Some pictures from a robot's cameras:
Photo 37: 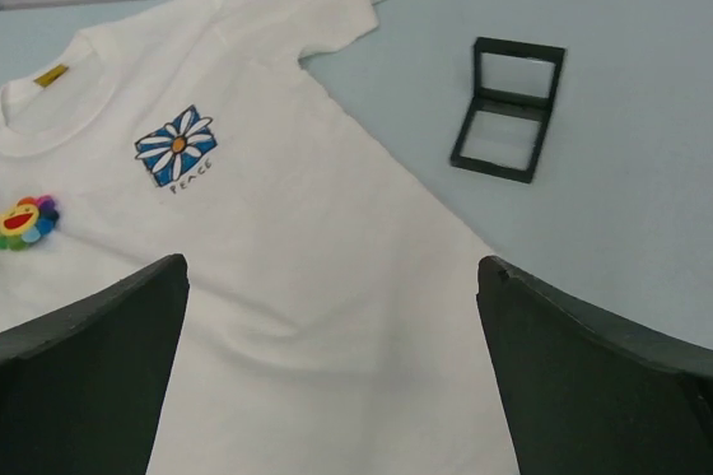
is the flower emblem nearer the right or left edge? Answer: left
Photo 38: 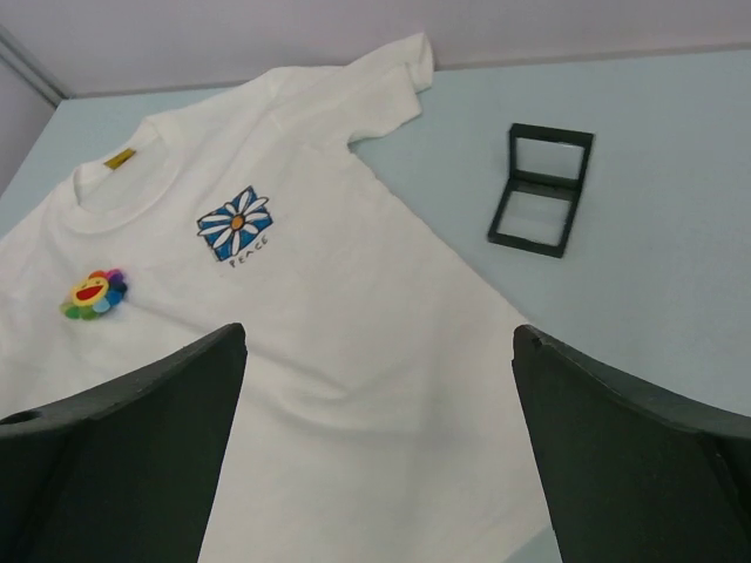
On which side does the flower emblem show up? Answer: left
